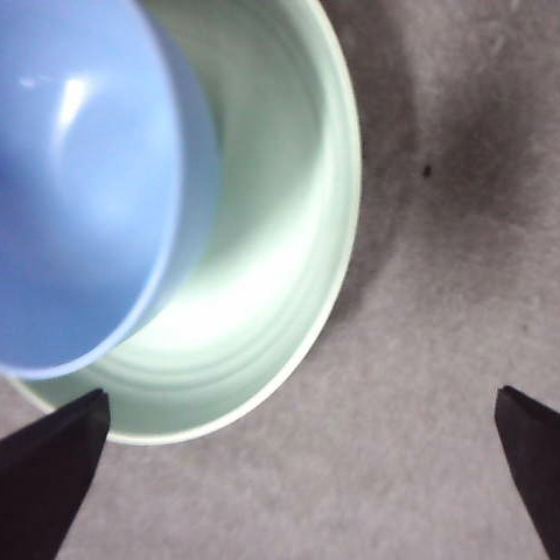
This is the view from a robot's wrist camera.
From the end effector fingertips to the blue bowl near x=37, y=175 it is one hundred seventy-seven millimetres.
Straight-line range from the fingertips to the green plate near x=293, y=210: ninety millimetres.
